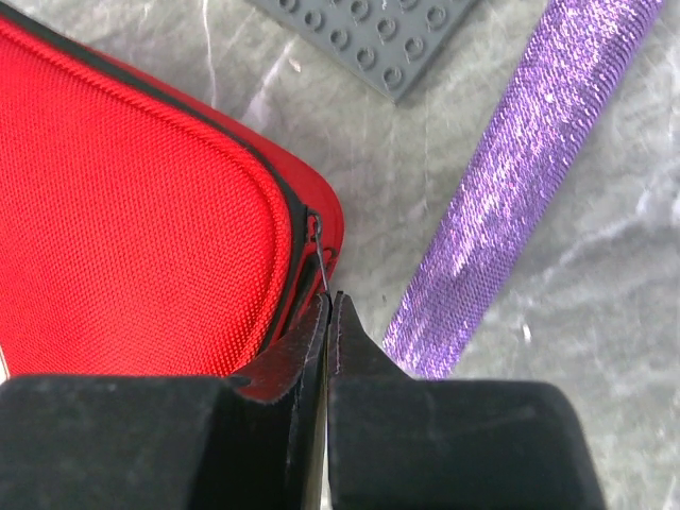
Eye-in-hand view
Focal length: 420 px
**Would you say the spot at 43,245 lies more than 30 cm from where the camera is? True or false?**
False.

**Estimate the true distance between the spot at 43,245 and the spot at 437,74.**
~19.0 cm.

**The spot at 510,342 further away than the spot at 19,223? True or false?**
True.

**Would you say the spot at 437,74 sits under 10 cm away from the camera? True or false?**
False.

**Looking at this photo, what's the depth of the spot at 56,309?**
~15.9 cm.

